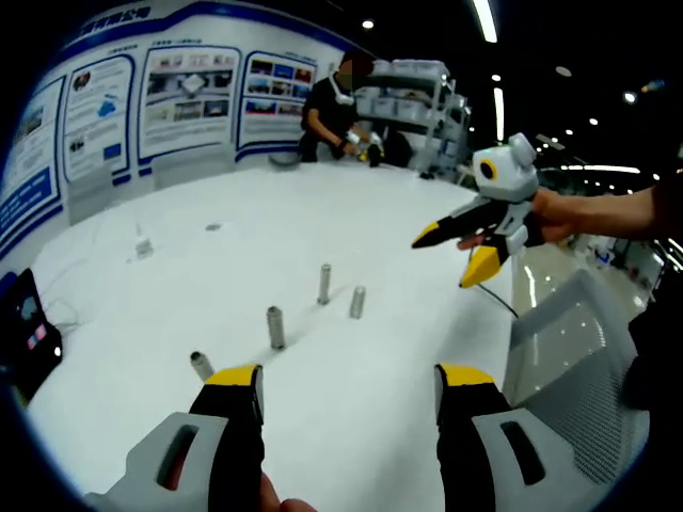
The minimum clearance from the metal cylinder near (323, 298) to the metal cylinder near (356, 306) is 1 in.
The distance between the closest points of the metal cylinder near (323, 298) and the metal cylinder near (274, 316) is 3 in.
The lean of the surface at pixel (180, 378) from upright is 90 deg.
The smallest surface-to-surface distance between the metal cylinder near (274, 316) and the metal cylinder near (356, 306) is 4 in.
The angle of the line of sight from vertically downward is 59 deg.
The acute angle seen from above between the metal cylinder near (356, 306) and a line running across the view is 82 deg.
